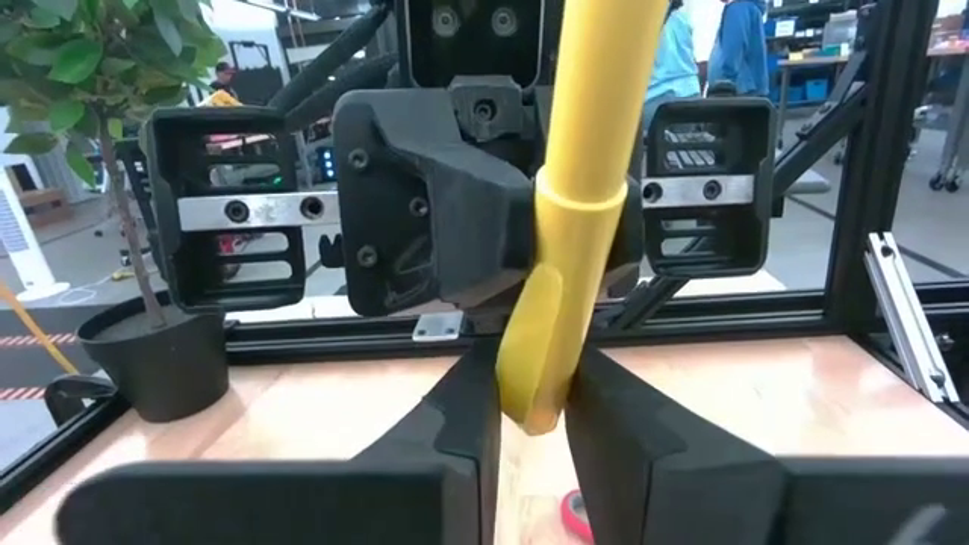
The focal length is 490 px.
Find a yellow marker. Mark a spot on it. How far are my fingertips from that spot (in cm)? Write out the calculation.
Where the fingertips would meet: pixel (533, 362), depth ~ 11.0 cm
Yellow marker: pixel (610, 28), depth ~ 5.6 cm
Ahead = object depth - fingertip depth = 5.6 - 11.0 = -5.4 cm
Right of the fingertips ~ 0.4 cm
Down from the fingertips ~ -4.8 cm
Distance = sqrt(ahead**2 + right**2 + down**2) = sqrt((-5.4)**2 + 0.4**2 + (-4.8)**2) = 7.2 cm
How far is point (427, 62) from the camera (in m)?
0.158
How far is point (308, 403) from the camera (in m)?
0.466
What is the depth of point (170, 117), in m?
0.128
